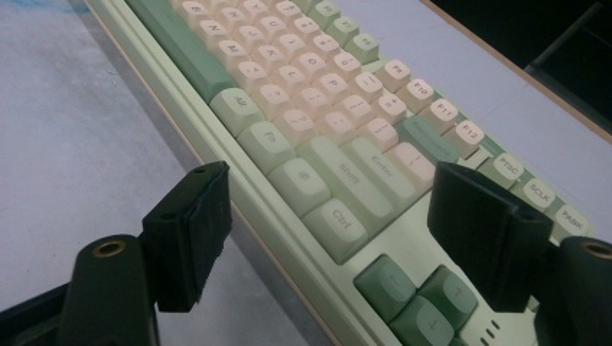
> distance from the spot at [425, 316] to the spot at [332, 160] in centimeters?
7.0
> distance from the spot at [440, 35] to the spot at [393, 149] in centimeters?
27.6
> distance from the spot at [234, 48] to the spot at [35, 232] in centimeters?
11.9
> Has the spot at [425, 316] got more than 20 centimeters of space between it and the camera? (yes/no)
No.
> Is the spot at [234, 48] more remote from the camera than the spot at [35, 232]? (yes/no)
Yes.
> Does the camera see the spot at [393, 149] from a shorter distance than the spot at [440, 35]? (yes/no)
Yes.
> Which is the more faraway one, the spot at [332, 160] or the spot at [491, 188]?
spot at [332, 160]
